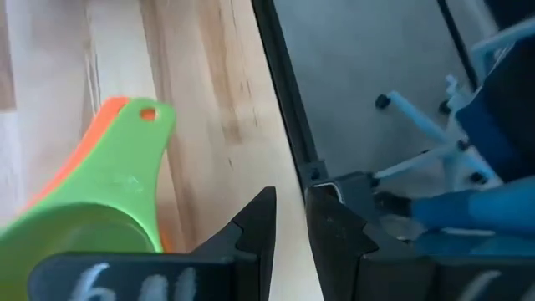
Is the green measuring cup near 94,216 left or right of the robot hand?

left

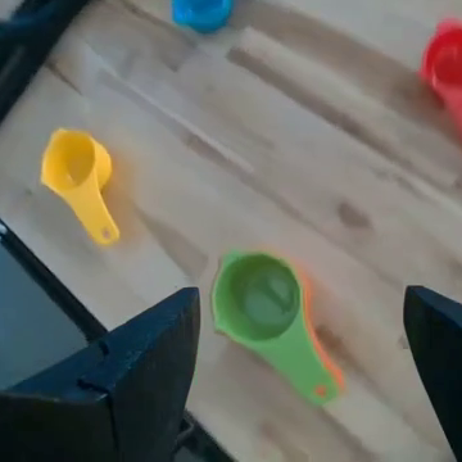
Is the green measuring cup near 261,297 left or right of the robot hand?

left

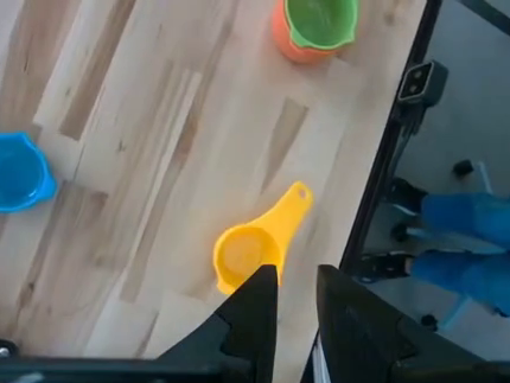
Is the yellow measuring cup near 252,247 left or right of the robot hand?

left

